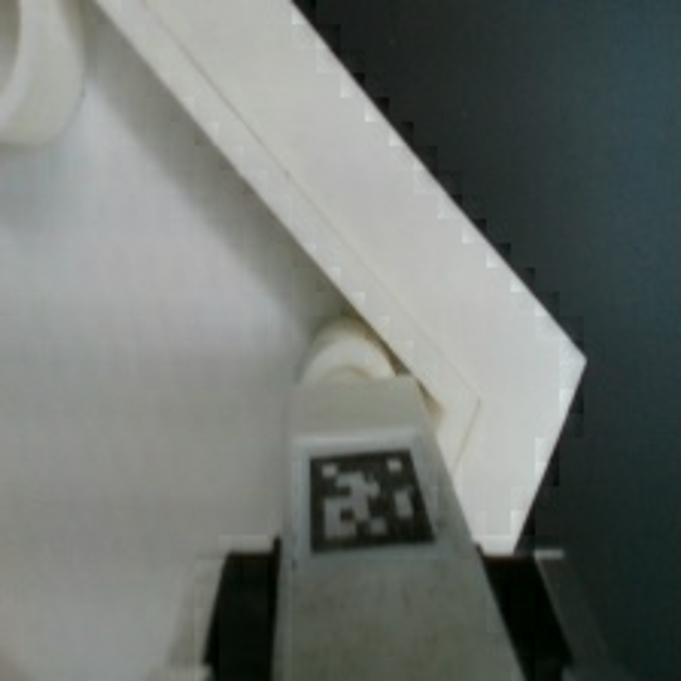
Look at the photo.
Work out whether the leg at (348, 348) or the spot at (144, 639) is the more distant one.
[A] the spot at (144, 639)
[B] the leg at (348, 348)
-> A
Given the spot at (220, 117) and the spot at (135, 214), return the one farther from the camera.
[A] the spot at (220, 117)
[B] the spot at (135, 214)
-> B
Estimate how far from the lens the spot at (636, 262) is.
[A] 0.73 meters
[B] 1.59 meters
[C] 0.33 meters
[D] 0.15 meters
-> D
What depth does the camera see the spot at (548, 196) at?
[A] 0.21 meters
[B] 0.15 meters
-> B
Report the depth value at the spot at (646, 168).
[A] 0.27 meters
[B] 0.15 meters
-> B
